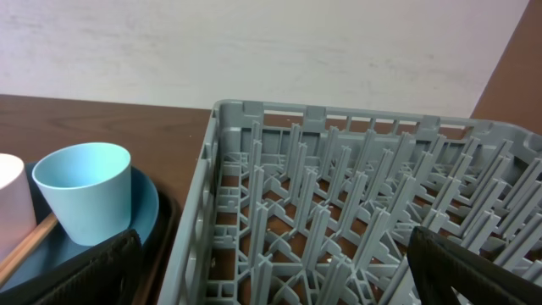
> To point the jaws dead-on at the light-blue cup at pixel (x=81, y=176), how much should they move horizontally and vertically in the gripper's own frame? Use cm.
19.2 centimeters left, then 6.8 centimeters down.
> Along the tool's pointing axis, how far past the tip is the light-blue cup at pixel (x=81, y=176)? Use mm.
About 169 millimeters.
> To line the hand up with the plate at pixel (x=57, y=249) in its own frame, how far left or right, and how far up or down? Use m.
0.206 meters left, then 0.125 meters down.
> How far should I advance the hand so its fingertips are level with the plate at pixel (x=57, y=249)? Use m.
About 0.127 meters.
